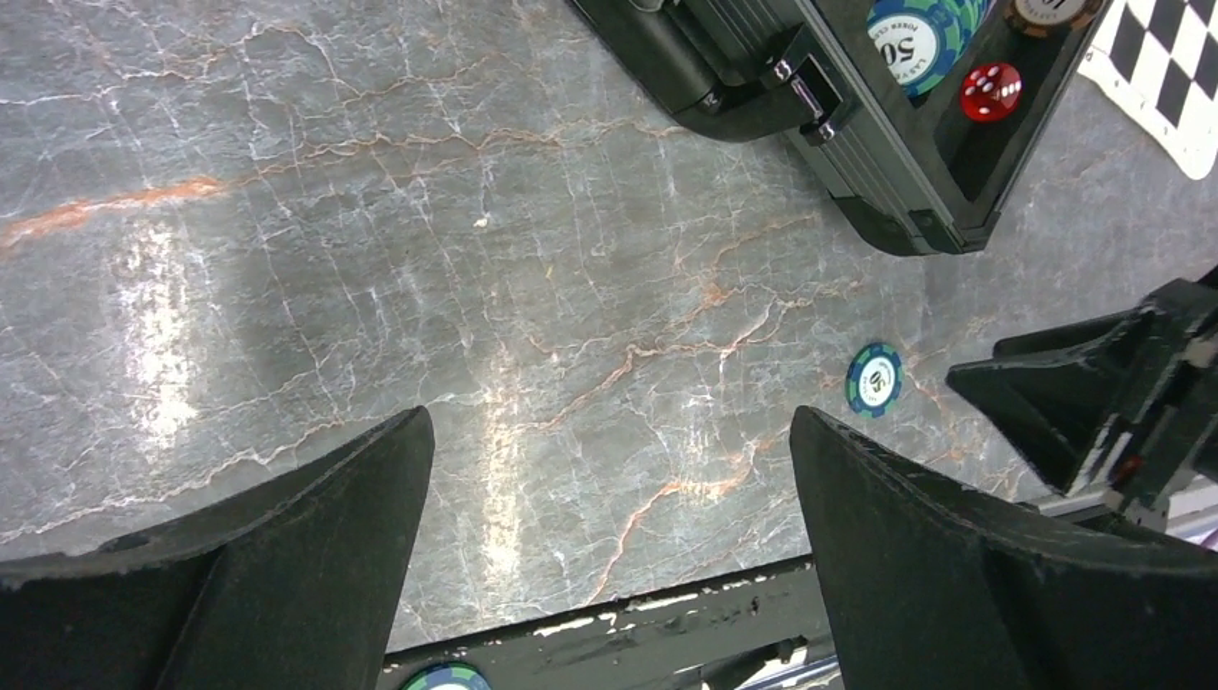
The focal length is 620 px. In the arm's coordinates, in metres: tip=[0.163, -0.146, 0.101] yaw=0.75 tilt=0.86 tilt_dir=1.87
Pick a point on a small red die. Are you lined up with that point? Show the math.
Small red die: at (991, 86)
Going straight down, the gripper lands at: (497, 368)
Gap right in the picture ≈ 0.202 m
Gap up in the picture ≈ 0.113 m
Picture right, in the arm's axes = (cos(yaw), sin(yaw)) = (cos(0.75), sin(0.75)) = (0.732, 0.682)
Picture up, in the arm's axes = (-sin(yaw), cos(yaw)) = (-0.682, 0.732)
Move = gap right × picture right + gap up × picture up = 0.202 × (0.732, 0.682) + 0.113 × (-0.682, 0.732) = (0.071, 0.220) m
Target = tip + move = (0.163, -0.146) + (0.071, 0.220) = (0.234, 0.074) m
Length of the move = √(0.071² + 0.220²) = 0.231 m
Lined up (within 0.02 m)? 0.231 ≥ 0.02, so no
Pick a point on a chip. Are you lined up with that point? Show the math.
Chip: at (874, 374)
Going straight down, the gripper lands at: (497, 368)
Gap right in the picture ≈ 0.201 m
Gap up in the picture ≈ -0.019 m
Picture right, in the arm's axes = (cos(yaw), sin(yaw)) = (cos(0.75), sin(0.75)) = (0.732, 0.682)
Picture up, in the arm's axes = (-sin(yaw), cos(yaw)) = (-0.682, 0.732)
Move = gap right × picture right + gap up × picture up = 0.201 × (0.732, 0.682) + (-0.019) × (-0.682, 0.732) = (0.160, 0.123) m
Target = tip + move = (0.163, -0.146) + (0.160, 0.123) = (0.323, -0.023) m
Length of the move = √(0.160² + 0.123²) = 0.202 m
Lined up (within 0.02 m)? 0.202 ≥ 0.02, so no
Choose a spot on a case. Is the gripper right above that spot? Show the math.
Case: at (759, 68)
Going straight down, the gripper lands at: (497, 368)
Gap right in the picture ≈ 0.080 m
Gap up in the picture ≈ 0.105 m
Picture right, in the arm's axes = (cos(yaw), sin(yaw)) = (cos(0.75), sin(0.75)) = (0.732, 0.682)
Picture up, in the arm's axes = (-sin(yaw), cos(yaw)) = (-0.682, 0.732)
Move = gap right × picture right + gap up × picture up = 0.080 × (0.732, 0.682) + 0.105 × (-0.682, 0.732) = (-0.013, 0.131) m
Target = tip + move = (0.163, -0.146) + (-0.013, 0.131) = (0.150, -0.015) m
Length of the move = √((-0.013)² + 0.131²) = 0.132 m
Lined up (within 0.02 m)? 0.132 ≥ 0.02, so no
